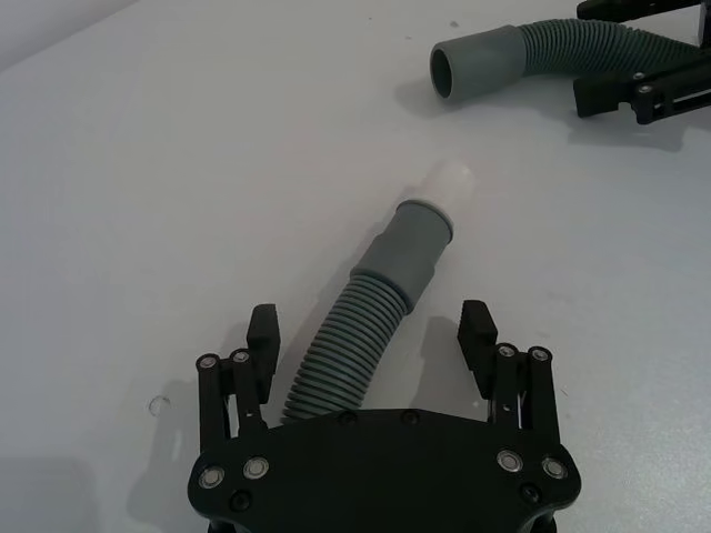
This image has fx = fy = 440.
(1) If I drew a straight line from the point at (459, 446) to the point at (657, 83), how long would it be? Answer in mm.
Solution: 180 millimeters
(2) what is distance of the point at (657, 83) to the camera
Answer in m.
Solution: 0.184 meters
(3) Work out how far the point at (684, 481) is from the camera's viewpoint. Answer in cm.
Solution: 14.5 centimeters
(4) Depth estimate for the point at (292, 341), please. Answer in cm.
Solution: 17.5 centimeters
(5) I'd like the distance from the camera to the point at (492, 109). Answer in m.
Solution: 0.231 meters
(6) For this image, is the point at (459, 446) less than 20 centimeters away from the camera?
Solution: yes
